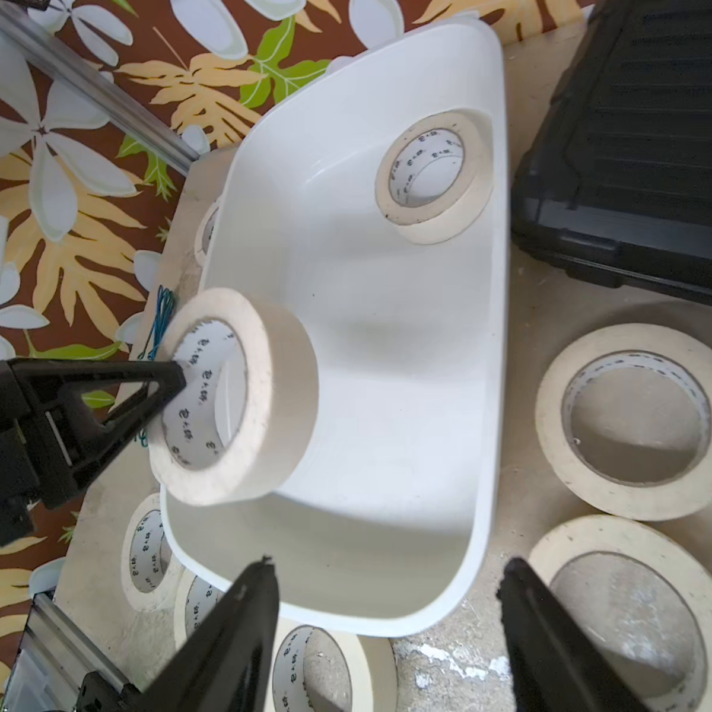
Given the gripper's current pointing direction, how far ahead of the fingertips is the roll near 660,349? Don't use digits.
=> Seventeen centimetres.
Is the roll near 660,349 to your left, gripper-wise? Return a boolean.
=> False
